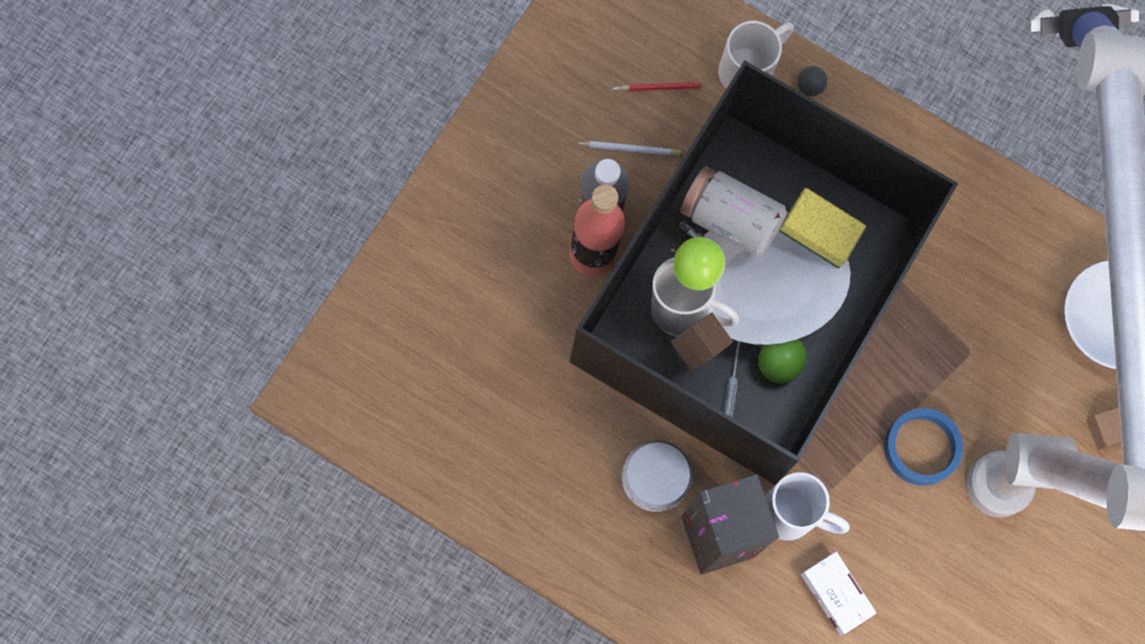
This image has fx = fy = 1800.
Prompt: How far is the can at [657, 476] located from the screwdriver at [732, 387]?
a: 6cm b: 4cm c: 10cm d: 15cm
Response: d: 15cm

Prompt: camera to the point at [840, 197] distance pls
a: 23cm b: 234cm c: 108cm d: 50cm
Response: b: 234cm

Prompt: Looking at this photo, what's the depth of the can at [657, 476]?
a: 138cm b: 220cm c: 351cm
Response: b: 220cm

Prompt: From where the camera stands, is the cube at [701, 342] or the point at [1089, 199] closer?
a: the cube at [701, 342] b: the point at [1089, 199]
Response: a: the cube at [701, 342]

